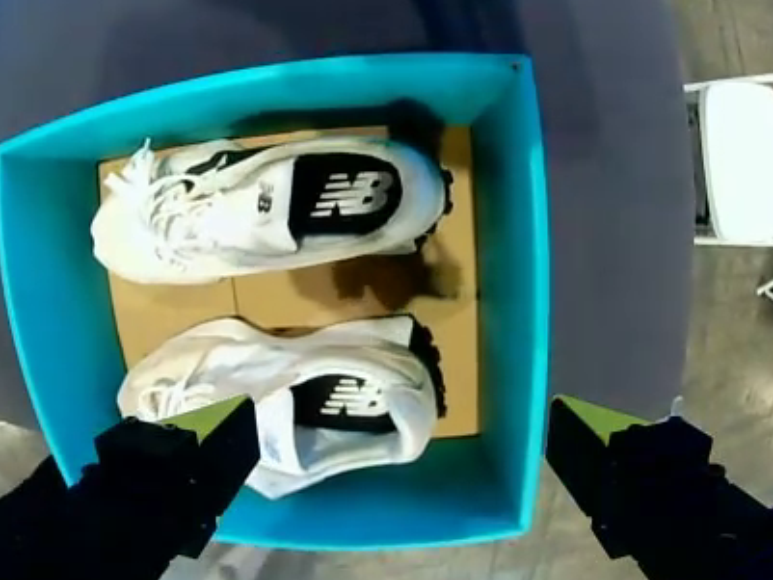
Treating the image as a 2D array with row 0 at the bottom, is the shoe at (346, 394) in a higher-numbered row than the sneaker at (201, 214)? Answer: no
For a narrow frame that holds only half the photo, left or right, which half should go in so the shoebox at (85, 324) is excluded? Answer: right
If a sheet were pulled sideways across the picture so it covered the sneaker at (201, 214) before the shoe at (346, 394), which side would it come from, left or right? Answer: left
Would taping a card over the right half of the image leave the shoebox at (85, 324) mostly uncovered? Answer: yes
